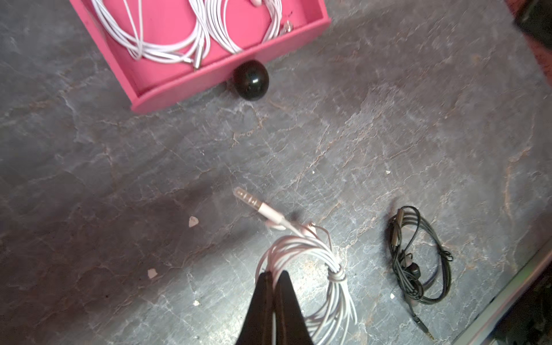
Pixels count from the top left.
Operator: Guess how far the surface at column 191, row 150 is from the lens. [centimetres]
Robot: 18 cm.
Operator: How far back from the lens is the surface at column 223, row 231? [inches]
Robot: 7 in.
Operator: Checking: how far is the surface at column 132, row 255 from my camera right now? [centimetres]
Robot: 16 cm.
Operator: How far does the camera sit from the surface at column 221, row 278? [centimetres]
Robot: 17 cm.
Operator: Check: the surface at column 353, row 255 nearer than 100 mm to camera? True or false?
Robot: False.
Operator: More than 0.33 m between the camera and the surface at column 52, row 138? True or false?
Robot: False.
